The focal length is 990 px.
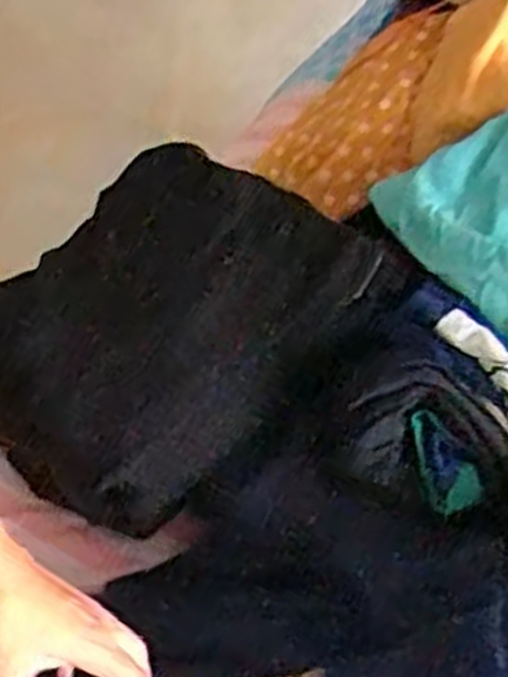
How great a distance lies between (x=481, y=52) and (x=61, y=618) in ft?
1.680

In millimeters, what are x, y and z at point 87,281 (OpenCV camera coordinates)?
(-114, -39, 677)

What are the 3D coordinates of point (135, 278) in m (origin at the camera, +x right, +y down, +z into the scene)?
(-0.081, -0.040, 0.678)

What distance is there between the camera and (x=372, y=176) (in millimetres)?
759

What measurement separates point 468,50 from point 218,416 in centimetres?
32.6

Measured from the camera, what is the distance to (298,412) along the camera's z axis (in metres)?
0.641

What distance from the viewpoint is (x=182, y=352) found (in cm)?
66.2

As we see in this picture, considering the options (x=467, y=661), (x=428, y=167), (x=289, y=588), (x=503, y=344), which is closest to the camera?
(x=467, y=661)

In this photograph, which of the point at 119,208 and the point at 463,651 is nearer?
the point at 463,651

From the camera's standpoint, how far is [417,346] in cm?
65.0

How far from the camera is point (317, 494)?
1.985 ft

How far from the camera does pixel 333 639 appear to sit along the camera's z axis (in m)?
0.542

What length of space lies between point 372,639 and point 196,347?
228mm

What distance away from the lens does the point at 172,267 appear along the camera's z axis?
2.224ft

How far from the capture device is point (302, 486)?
611 millimetres

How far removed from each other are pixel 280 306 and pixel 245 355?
0.138ft

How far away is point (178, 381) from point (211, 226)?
114 mm

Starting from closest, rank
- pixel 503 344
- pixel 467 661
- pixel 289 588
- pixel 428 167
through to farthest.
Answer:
pixel 467 661
pixel 289 588
pixel 503 344
pixel 428 167

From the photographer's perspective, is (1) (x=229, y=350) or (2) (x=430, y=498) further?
(1) (x=229, y=350)

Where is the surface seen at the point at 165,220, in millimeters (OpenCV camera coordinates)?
(-61, -81, 694)

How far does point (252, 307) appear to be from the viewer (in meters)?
0.671

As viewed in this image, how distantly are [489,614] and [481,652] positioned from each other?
0.022m

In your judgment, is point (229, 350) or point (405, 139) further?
point (405, 139)
